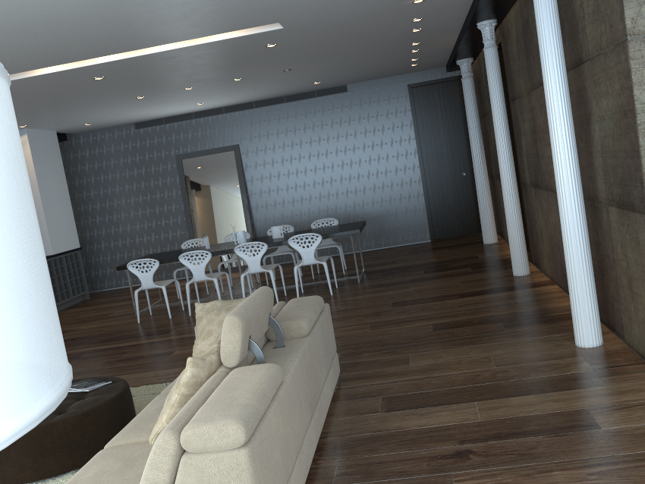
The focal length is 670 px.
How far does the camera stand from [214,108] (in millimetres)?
12291

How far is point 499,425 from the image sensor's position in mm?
3738

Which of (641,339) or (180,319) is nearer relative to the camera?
(641,339)

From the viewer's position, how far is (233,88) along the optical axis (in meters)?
10.1

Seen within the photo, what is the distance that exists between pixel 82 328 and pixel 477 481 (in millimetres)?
7199

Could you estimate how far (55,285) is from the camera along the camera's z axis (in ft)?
36.4

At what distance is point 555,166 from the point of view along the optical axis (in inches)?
186

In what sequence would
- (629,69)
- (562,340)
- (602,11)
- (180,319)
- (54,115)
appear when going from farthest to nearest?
(54,115) → (180,319) → (562,340) → (602,11) → (629,69)

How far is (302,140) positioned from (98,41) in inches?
252

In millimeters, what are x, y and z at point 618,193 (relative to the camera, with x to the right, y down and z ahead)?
(1938, -320, 4347)

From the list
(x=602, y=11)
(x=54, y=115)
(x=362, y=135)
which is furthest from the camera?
(x=362, y=135)

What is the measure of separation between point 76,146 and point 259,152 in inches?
137

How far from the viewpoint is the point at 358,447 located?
3.77 m

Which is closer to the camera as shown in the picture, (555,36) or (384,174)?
(555,36)

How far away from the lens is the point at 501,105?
24.6ft

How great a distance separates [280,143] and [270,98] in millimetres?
827

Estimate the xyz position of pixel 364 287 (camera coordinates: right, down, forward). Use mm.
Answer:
(541, 588, 8619)

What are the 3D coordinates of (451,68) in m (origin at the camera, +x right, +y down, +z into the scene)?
(2.17, -2.91, 11.23)

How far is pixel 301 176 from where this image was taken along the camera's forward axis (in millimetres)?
12233

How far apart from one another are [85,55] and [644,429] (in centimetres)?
562

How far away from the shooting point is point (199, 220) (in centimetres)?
1245

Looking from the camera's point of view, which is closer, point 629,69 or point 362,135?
point 629,69

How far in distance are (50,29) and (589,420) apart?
479 cm
